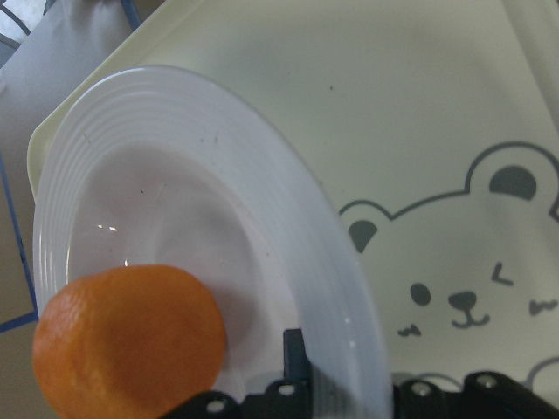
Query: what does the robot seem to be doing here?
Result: gripping and tilting a dish by its rim
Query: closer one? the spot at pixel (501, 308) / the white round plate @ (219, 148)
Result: white round plate @ (219, 148)
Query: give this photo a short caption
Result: orange fruit in a tilted white dish
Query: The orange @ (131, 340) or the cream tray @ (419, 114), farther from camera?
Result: cream tray
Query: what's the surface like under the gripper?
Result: it's a pale cream tray with a winking cartoon bear printed on it.
